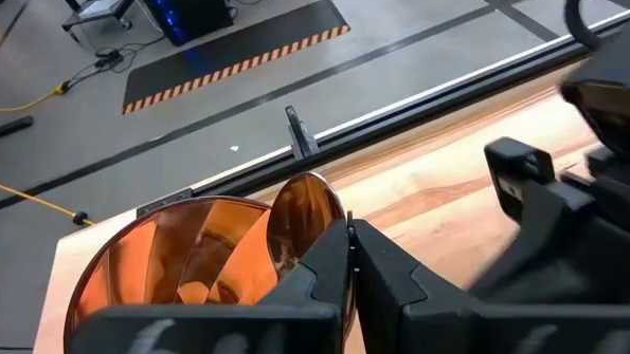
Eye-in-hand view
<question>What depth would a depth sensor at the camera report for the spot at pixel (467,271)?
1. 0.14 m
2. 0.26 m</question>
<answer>2. 0.26 m</answer>
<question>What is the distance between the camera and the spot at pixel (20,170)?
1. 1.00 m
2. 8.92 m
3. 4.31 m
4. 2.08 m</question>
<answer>4. 2.08 m</answer>
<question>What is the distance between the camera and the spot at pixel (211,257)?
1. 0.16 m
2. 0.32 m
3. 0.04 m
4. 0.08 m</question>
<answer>1. 0.16 m</answer>
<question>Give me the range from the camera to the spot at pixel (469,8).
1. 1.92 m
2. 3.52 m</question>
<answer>1. 1.92 m</answer>
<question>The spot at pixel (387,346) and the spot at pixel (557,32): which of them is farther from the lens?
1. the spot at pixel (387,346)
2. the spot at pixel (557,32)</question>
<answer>2. the spot at pixel (557,32)</answer>
